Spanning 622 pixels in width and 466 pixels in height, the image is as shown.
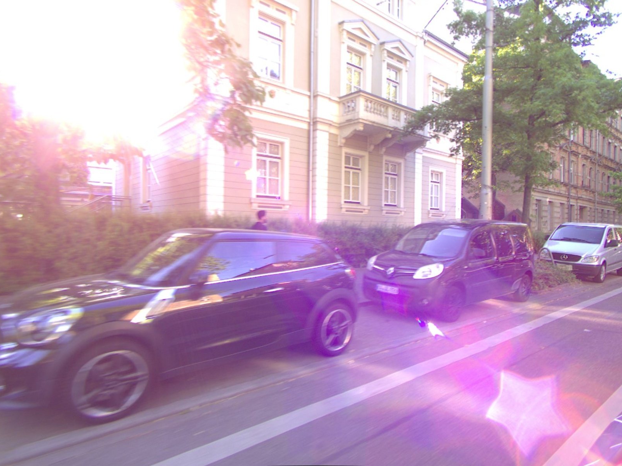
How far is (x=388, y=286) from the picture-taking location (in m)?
6.85

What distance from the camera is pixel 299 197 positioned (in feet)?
42.5

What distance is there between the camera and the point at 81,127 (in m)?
12.1

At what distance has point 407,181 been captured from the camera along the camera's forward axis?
53.6 feet

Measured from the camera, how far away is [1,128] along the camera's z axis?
11231mm

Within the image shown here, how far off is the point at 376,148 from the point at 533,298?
26.5 ft

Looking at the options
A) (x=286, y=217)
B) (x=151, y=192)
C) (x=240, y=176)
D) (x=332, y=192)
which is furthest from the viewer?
(x=151, y=192)

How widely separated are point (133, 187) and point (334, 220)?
9151 mm

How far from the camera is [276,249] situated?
4428mm

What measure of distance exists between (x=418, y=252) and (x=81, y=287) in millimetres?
5674

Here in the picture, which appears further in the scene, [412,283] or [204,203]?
[204,203]

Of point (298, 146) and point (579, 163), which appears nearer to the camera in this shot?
point (298, 146)

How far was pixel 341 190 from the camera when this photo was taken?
1385 centimetres

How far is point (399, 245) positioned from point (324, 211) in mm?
5460

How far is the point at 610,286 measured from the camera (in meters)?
11.2

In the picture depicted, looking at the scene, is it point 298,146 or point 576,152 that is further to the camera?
point 576,152

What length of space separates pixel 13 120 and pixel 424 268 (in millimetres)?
12264

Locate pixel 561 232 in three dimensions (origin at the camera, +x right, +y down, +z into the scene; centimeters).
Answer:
(882, -4, 1348)

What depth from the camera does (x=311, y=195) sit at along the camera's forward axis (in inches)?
516

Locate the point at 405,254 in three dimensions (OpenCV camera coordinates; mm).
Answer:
(1803, 404, 7319)

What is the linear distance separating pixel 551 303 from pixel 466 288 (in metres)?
3.10

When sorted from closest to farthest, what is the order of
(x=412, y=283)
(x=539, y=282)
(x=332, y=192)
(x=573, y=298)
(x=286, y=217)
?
(x=412, y=283), (x=573, y=298), (x=539, y=282), (x=286, y=217), (x=332, y=192)

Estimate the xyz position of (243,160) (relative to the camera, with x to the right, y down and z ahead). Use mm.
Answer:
(-2028, -2072, 11548)
